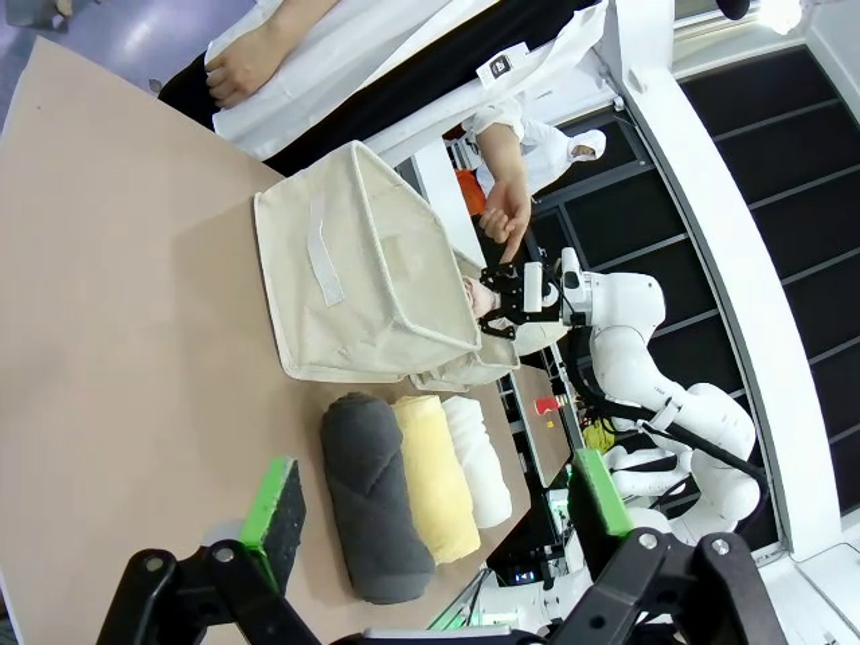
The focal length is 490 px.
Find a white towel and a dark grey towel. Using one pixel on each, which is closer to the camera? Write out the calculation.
White towel: at (480, 461), depth ~ 73.1 cm
Dark grey towel: at (371, 500), depth ~ 42.9 cm
Comparison: 42.9 < 73.1
Closer to the camera: dark grey towel
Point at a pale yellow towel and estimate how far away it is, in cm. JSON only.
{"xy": [433, 477], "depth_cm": 57.5}
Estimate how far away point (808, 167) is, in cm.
320.4
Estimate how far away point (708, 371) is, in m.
3.779
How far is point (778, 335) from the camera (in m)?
3.288
